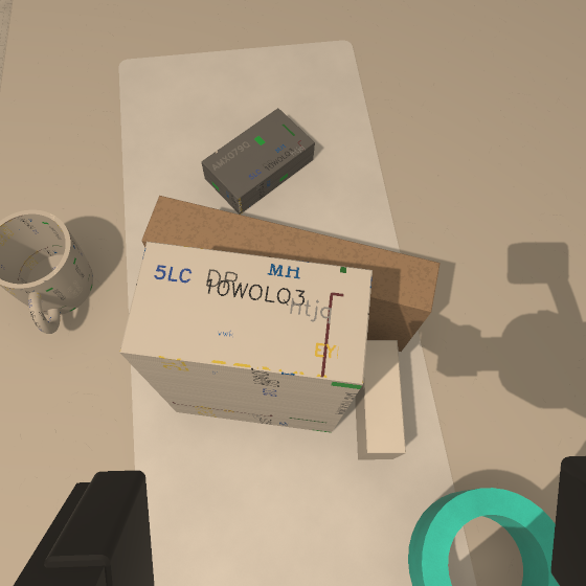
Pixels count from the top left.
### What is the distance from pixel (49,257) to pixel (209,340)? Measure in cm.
30.9 centimetres.

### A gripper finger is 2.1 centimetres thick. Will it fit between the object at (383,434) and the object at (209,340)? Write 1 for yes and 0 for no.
0

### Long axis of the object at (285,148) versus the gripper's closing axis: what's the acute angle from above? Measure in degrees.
40°.

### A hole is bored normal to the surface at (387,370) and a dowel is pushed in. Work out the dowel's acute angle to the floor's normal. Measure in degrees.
0°.

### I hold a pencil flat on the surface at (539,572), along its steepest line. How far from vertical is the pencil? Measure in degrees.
0°.

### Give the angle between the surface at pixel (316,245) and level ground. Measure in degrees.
0°.

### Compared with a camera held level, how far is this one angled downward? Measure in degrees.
69°.

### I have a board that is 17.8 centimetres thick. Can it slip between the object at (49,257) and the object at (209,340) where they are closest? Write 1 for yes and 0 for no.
0

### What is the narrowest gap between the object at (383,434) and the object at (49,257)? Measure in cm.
25.7 centimetres.

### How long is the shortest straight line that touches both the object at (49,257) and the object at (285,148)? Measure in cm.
14.4 centimetres.

